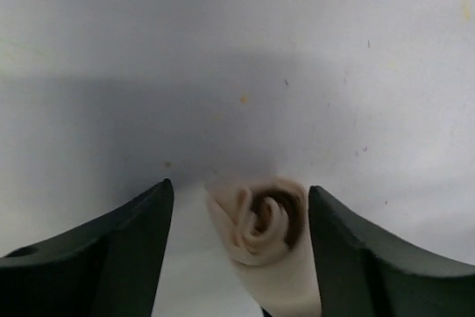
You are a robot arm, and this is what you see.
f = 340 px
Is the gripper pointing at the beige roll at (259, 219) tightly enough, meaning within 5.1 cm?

yes

